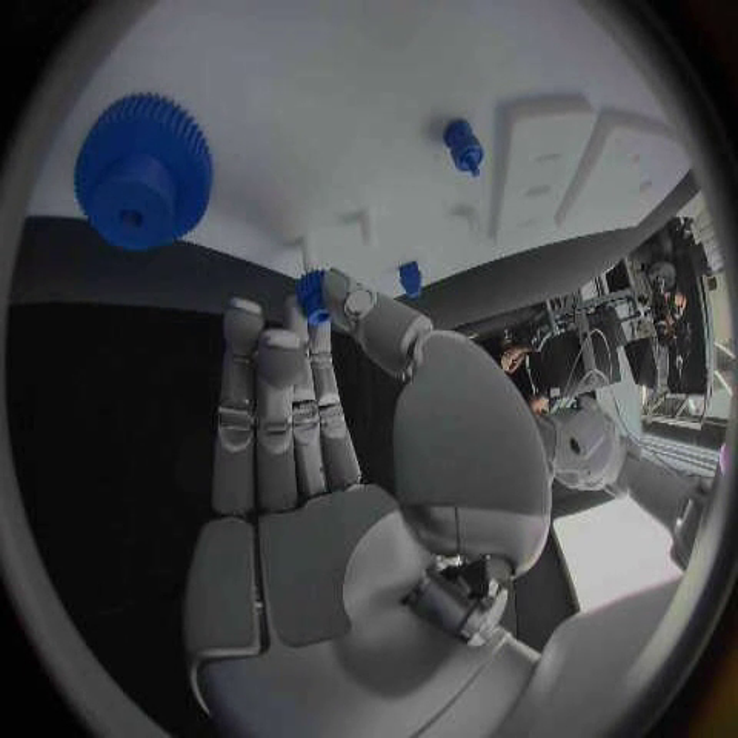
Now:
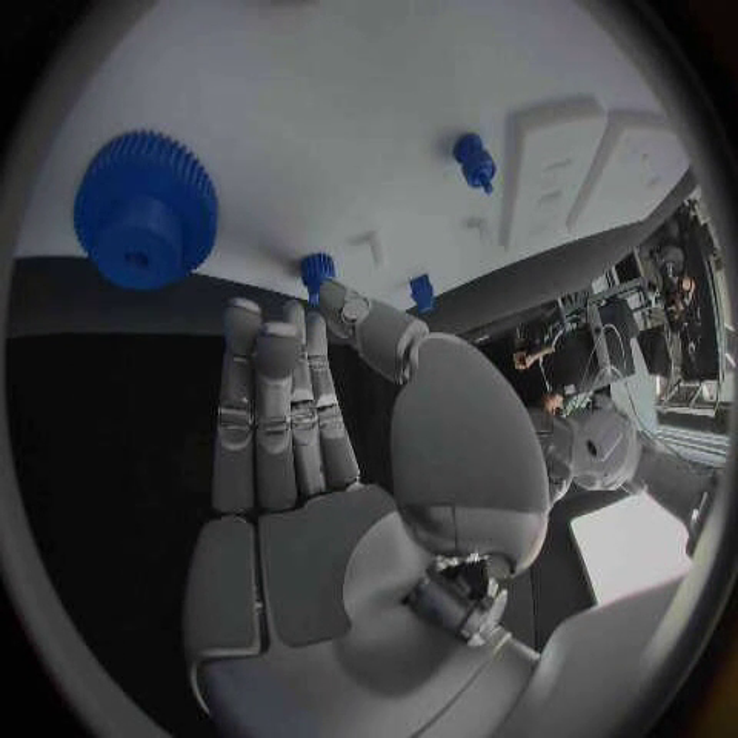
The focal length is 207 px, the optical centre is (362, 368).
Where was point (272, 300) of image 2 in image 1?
[261, 277]
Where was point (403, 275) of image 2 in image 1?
[392, 260]
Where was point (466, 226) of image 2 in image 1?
[455, 214]
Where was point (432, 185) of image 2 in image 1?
[422, 168]
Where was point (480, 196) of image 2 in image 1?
[467, 180]
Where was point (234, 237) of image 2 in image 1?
[227, 206]
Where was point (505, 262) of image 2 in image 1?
[493, 255]
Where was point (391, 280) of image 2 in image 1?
[380, 263]
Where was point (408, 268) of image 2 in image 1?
[397, 252]
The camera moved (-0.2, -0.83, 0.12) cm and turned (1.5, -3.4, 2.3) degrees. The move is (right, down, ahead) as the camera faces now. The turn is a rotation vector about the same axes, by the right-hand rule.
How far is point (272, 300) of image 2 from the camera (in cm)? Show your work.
In image 1: (261, 277)
Lens distortion: too large to triangulate
Depth by eye ≈ 16.0 cm
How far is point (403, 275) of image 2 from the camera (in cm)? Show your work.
In image 1: (392, 260)
Lens distortion: too large to triangulate
Depth by eye ≈ 17.2 cm
